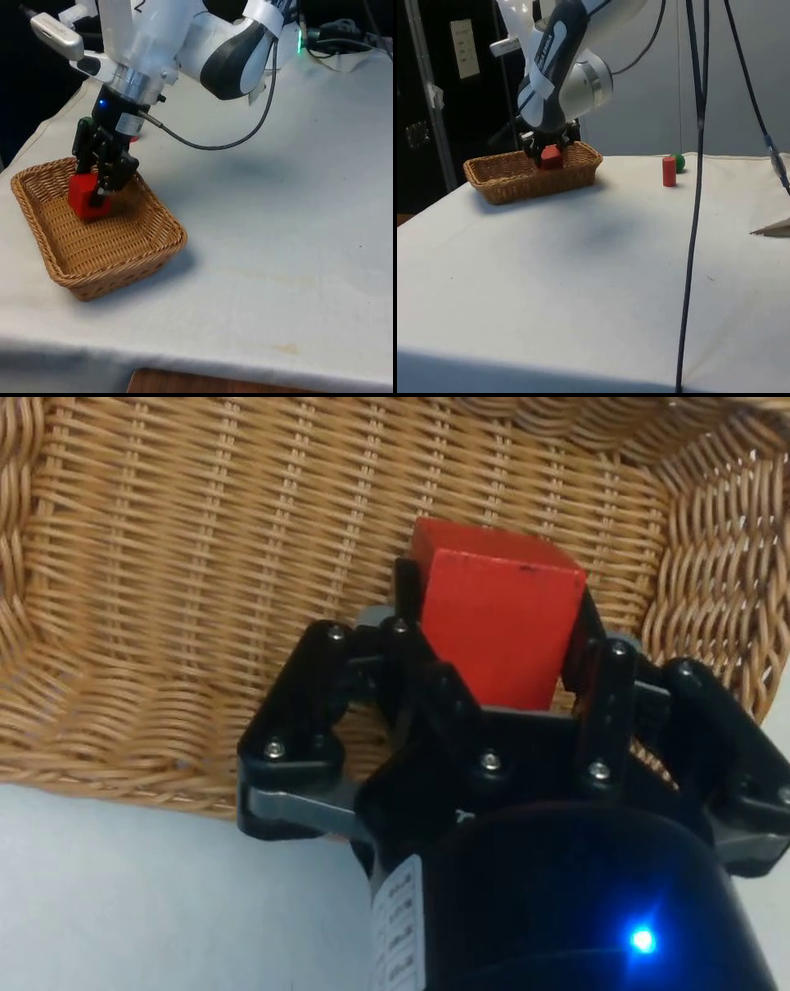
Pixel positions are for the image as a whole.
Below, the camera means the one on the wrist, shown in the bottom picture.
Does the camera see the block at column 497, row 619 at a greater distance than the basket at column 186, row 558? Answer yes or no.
No
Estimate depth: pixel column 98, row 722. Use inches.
From where the picture was taken, pixel column 98, row 722 is about 10.4 inches away.
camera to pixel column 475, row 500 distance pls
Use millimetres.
The camera sees pixel column 475, row 500 at a depth of 293 millimetres.
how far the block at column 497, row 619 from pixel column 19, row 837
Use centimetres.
The Euclidean distance from the block at column 497, row 619 to pixel column 19, row 837 measures 21.1 centimetres.
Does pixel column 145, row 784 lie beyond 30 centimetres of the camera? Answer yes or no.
No
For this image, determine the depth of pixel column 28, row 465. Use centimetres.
Pixel column 28, row 465 sits 26.1 centimetres from the camera.
